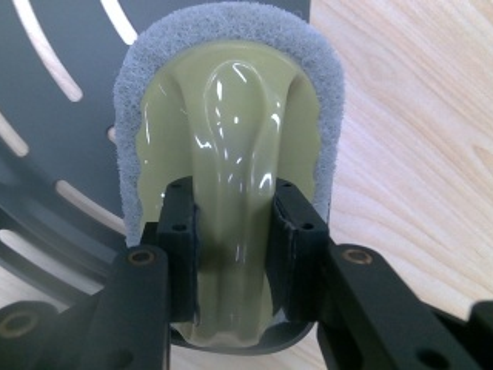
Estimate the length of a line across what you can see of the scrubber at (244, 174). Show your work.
True size ≈ 7.9 cm
Opposite edges: (120, 174), (332, 174)
Size in the image = 332 - 120 = 212 px
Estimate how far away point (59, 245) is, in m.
0.184
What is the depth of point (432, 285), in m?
0.209
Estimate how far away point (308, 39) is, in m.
0.098
